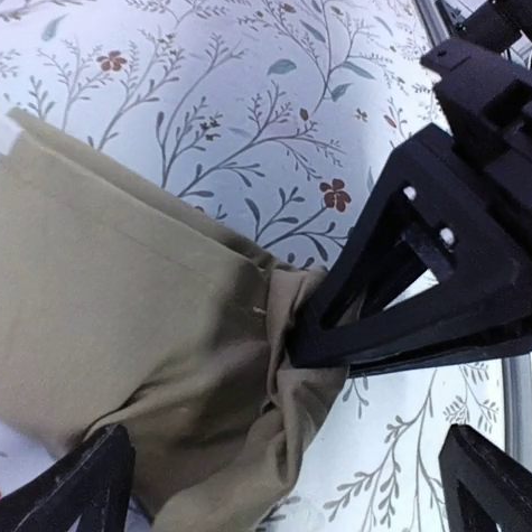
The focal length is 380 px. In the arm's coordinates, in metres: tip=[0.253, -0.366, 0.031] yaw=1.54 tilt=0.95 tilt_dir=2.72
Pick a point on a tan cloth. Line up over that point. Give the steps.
Tan cloth: at (93, 302)
Going straight down, the gripper lands at: (257, 445)
Gap right in the picture ≈ -0.054 m
Gap up in the picture ≈ 0.040 m
Picture right, in the arm's axes = (cos(yaw), sin(yaw)) = (cos(1.54), sin(1.54)) = (0.031, 1.000)
Picture up, in the arm's axes = (-sin(yaw), cos(yaw)) = (-1.000, 0.031)
Move = gap right × picture right + gap up × picture up = -0.054 × (0.031, 1.000) + 0.040 × (-1.000, 0.031) = (-0.042, -0.053) m
Goal = tip + move = (0.253, -0.366) + (-0.042, -0.053) = (0.211, -0.419) m
Distance to move = √((-0.042)² + (-0.053)²) = 0.068 m
Already lined up (within 0.02 m)? 0.068 ≥ 0.02, so no
